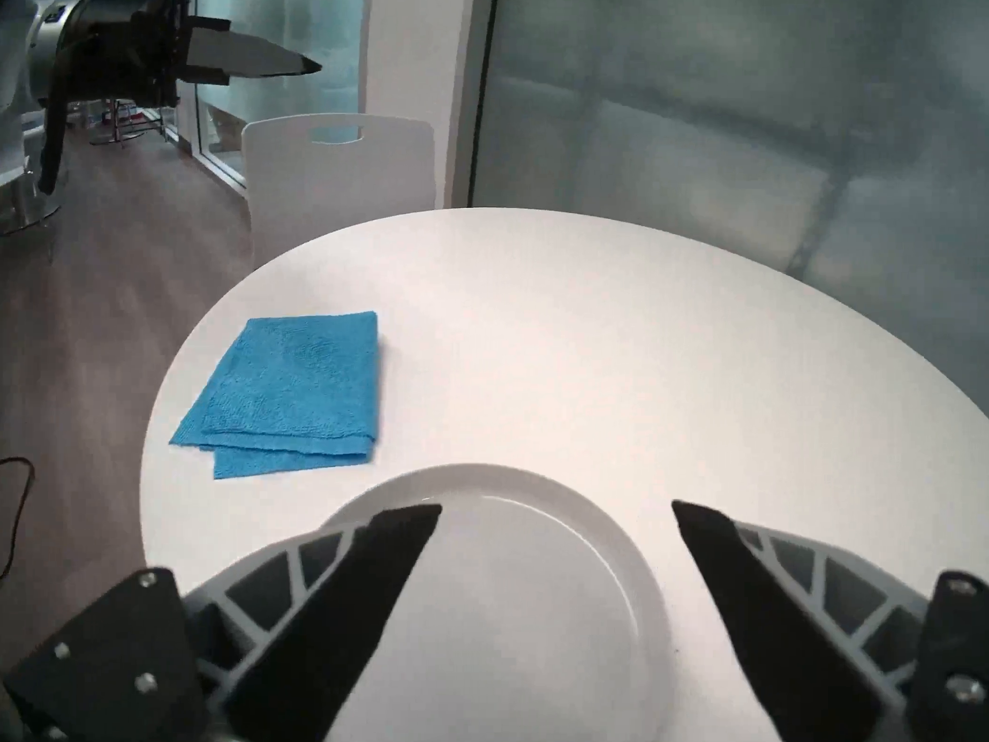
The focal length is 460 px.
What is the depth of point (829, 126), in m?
0.728
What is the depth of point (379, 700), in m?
0.187
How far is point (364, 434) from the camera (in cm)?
29.6
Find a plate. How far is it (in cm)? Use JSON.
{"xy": [509, 698], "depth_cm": 20.0}
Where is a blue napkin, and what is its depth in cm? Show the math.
Position in the image: (286, 402)
Opposite edges: (196, 400), (376, 390)
Size in pixels = √((376 - 196)² + (400 - 390)²) = 180 px
True size ≈ 12.6 cm
Depth = focal length × true size / size in pixels = 460 × 12.6 / 180 = 32.2 cm
